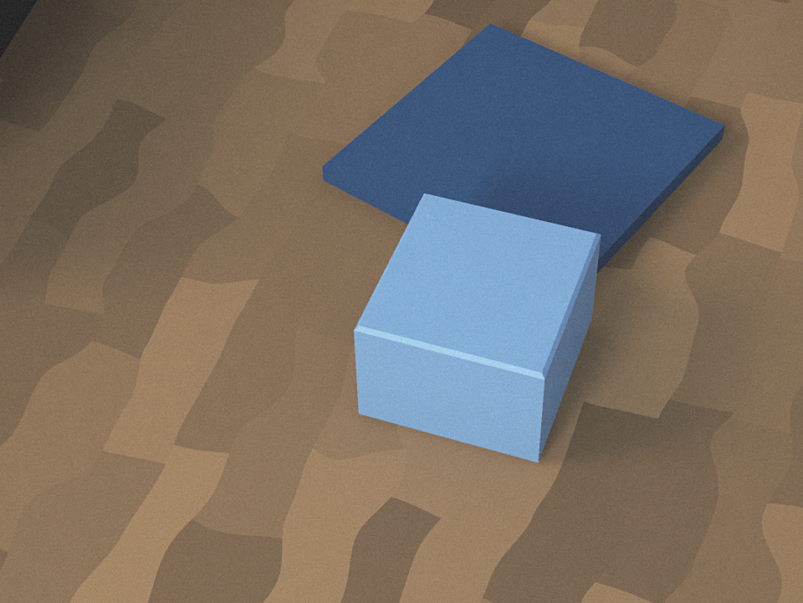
Where along the depth axis is the tile at x=528, y=142, counting from the camera in centimetres? around 47.9 cm
Give the depth of the block at x=477, y=326 relative to the camera. (Unit: centimetres) around 38.7 cm
camera to pixel x=230, y=213 distance pls
(Unit: centimetres) around 46.8 cm
Determine whether pixel x=543, y=350 is located at a distance greater than 20 cm from the camera. (yes/no) yes
What distance is pixel x=485, y=384 from the camera at in centimetres? around 38.5 cm
